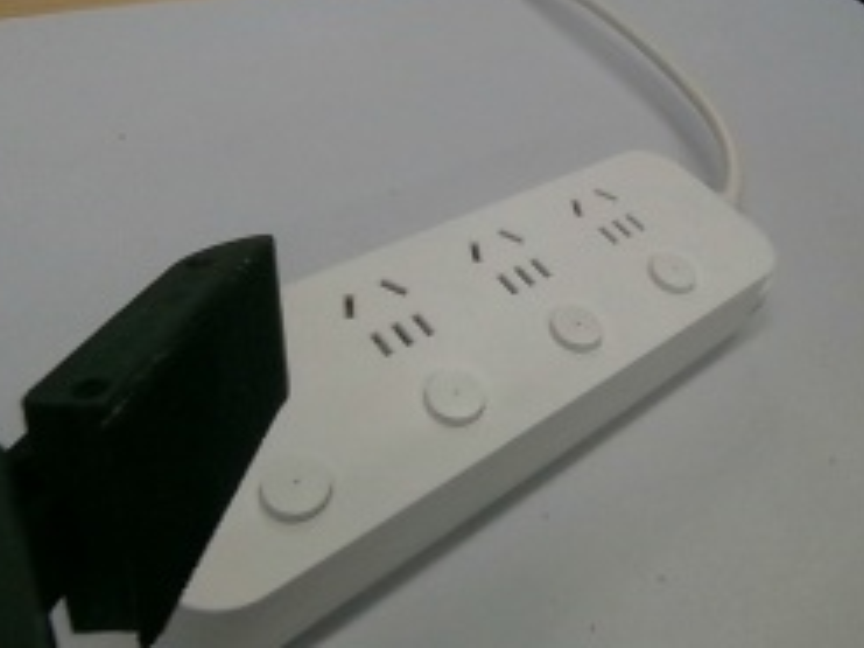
Is the round button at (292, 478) to the right of the power strip or to the left of it, in the image?
Left.
Using the round button as the anchor, which vertical direction in the image is the power strip? Answer up or down.
Up.
